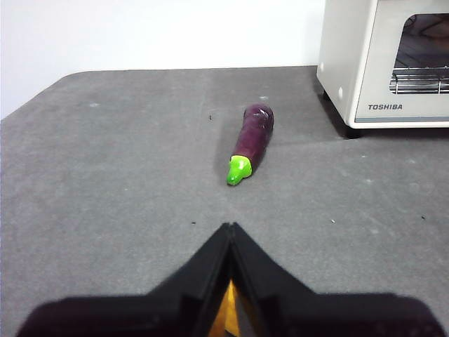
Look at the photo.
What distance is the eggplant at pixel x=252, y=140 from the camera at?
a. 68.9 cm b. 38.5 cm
b
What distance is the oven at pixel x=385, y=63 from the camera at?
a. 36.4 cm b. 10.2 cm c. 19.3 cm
a
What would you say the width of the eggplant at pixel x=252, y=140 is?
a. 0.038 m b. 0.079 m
a
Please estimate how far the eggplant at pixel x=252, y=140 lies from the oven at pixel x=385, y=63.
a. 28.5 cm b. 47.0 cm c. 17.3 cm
c
